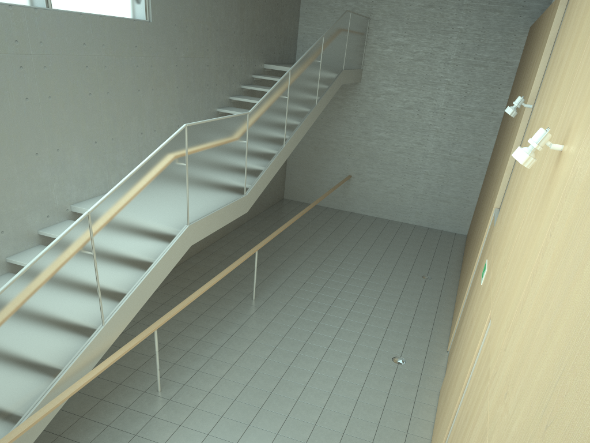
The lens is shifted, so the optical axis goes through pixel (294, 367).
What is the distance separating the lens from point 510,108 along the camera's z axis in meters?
4.79

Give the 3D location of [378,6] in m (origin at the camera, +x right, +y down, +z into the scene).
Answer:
(1.71, -7.43, 10.05)

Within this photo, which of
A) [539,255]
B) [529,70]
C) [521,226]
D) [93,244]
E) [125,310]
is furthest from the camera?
[529,70]

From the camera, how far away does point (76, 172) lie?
5.73 meters

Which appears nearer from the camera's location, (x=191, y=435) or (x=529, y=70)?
(x=191, y=435)

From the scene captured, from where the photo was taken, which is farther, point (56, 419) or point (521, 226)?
point (56, 419)

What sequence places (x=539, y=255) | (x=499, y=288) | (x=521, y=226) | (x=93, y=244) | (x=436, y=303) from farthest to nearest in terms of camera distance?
(x=436, y=303)
(x=93, y=244)
(x=499, y=288)
(x=521, y=226)
(x=539, y=255)

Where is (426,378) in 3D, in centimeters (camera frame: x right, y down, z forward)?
(171, 14, 635)

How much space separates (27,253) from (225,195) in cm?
236

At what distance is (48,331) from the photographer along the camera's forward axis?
3825 mm

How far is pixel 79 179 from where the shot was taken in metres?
5.80

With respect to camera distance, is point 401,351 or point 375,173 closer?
point 401,351

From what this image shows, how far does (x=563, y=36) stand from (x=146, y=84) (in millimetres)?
5035

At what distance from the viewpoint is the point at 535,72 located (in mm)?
5278

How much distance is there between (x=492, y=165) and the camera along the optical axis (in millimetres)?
8952

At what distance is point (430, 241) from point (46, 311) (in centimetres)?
910

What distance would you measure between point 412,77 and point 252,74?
360 centimetres

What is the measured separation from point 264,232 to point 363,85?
4.03m

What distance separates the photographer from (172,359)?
6126 mm

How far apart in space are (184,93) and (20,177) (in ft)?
11.0

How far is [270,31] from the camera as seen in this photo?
31.1 feet

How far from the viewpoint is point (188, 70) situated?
7276mm

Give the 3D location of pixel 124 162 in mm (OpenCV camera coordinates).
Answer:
(-2260, -2720, 6476)
